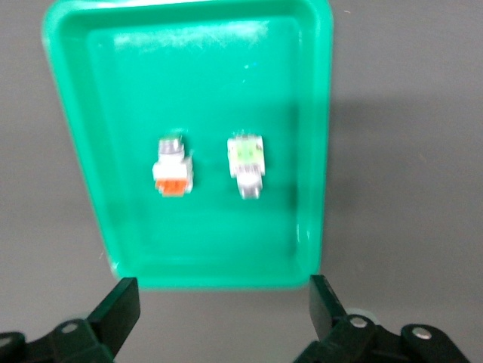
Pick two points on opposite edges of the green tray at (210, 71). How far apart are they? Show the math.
Actual span: about 26.5 cm
Edges: (74, 144), (327, 144)
Apparent span = 327 - 74 = 253 px
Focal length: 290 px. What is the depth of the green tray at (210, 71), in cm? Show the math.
Depth = focal length * actual span / apparent span = 290 * 26.5 / 253 = 30.4 cm
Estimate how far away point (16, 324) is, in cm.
47.1
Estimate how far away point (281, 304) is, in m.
0.426
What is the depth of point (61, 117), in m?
0.327
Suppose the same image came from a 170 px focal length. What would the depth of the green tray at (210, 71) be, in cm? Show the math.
Depth = focal length * actual span / apparent span = 170 * 26.5 / 253 = 17.8 cm
